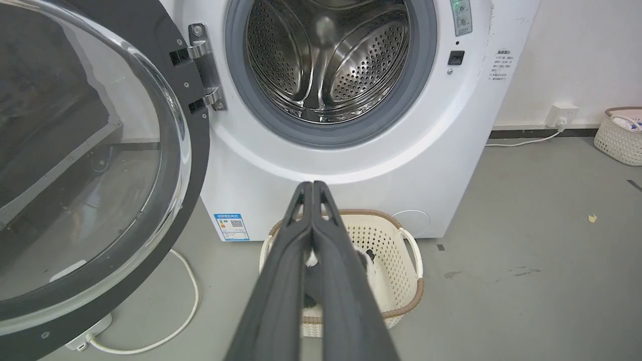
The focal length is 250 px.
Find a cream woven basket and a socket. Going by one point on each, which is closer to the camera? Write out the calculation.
Cream woven basket: at (377, 233), depth: about 58.0 cm
Socket: at (563, 113), depth: about 93.5 cm
Depths: 58.0 < 93.5
Closer to the camera: cream woven basket
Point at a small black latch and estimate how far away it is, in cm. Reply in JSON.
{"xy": [455, 59], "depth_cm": 38.6}
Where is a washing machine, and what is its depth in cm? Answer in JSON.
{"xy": [206, 86], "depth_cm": 41.3}
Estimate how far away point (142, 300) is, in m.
0.586
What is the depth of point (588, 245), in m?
0.627
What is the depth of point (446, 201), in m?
0.558
